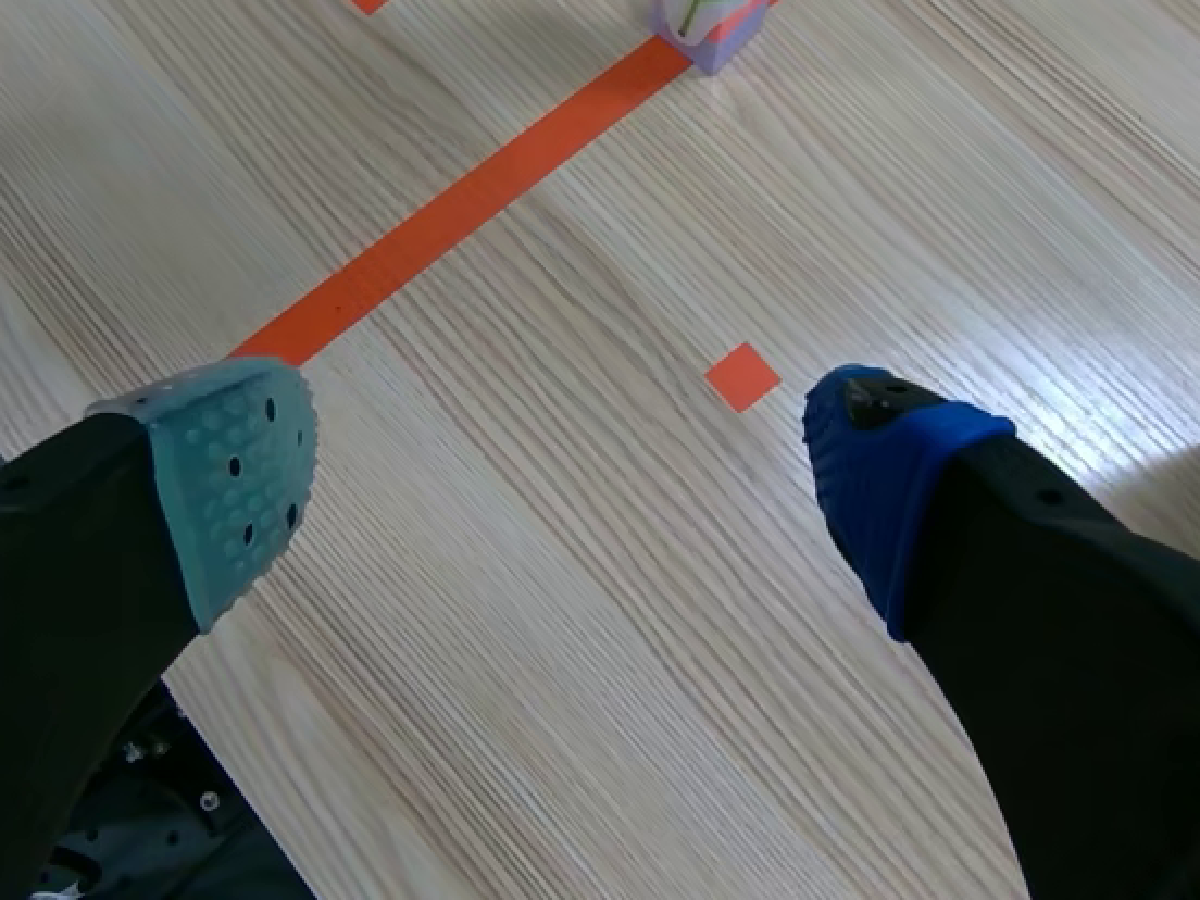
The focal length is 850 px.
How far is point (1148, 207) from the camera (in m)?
0.327
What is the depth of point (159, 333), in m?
0.302
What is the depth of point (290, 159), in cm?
32.3
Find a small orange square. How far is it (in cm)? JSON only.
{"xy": [740, 377], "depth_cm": 30.5}
